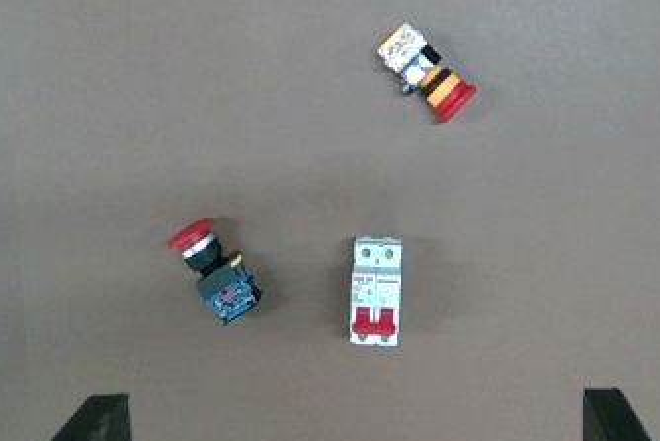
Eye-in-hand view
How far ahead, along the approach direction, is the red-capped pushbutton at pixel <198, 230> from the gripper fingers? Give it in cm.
41.4 centimetres

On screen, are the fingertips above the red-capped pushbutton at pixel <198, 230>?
no

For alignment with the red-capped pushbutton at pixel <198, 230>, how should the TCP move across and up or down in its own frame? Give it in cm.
left 14.4 centimetres and down 6.8 centimetres

